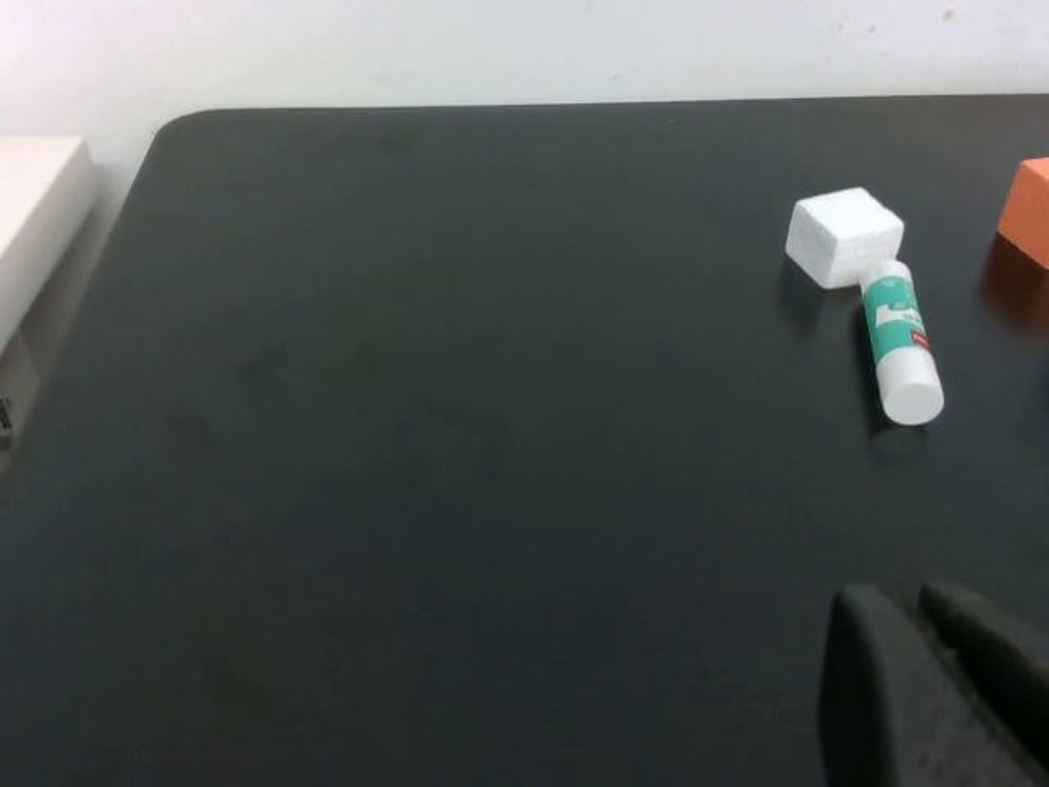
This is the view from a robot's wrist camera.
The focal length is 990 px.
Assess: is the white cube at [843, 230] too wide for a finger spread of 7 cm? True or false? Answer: False.
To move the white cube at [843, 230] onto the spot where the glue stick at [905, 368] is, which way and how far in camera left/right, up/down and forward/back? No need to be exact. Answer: Right by 0 cm; down by 6 cm; back by 6 cm.
